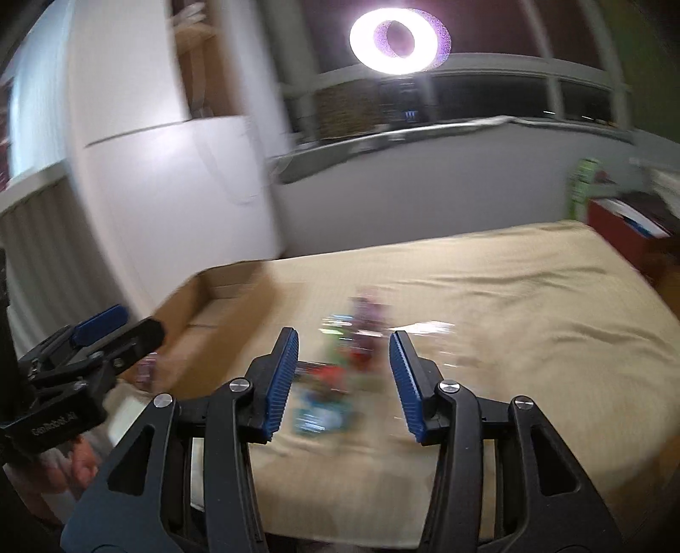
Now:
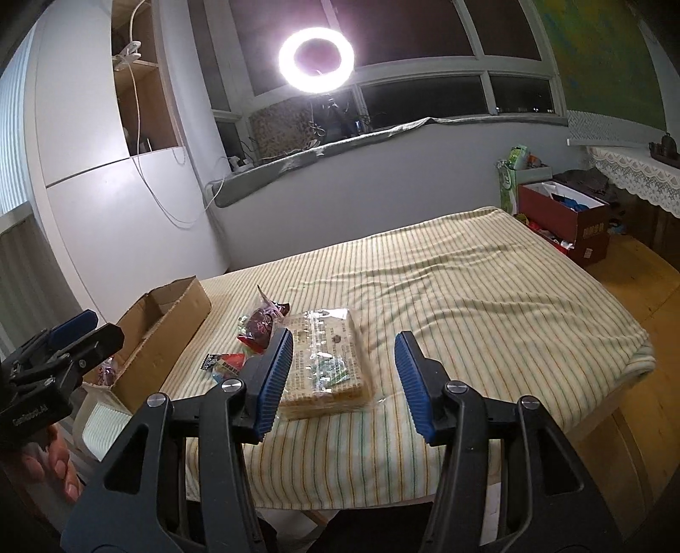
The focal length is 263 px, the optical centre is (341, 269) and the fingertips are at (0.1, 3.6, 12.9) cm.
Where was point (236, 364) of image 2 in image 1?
[328, 379]
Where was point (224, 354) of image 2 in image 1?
[310, 365]
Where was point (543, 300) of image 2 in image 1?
[642, 333]
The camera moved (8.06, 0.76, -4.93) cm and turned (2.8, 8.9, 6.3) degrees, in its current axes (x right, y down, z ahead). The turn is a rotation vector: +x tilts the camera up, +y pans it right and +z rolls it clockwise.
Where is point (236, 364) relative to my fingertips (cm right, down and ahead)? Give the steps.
Match in image 1: (328, 379)
Lens distortion: too large to triangulate
Depth ≈ 25.2 cm
Right of the camera ≈ -11.1 cm
Down from the camera ≈ 10.2 cm
From the fingertips = (right, down, depth) − fingertips = (-11.1, 10.2, 25.2) − (0.1, 3.6, 12.9) = (-11.2, 6.6, 12.3) cm
Between the fingers? no
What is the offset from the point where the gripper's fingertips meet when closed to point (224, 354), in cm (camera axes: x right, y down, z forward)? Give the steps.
Match in image 1: (310, 365)
Lens distortion: too large to triangulate
Depth ≈ 28.0 cm
Right of the camera ≈ -13.9 cm
Down from the camera ≈ 10.2 cm
From the fingertips = (right, down, depth) − fingertips = (-13.9, 10.2, 28.0) − (0.1, 3.6, 12.9) = (-14.0, 6.6, 15.1) cm
Between the fingers? no
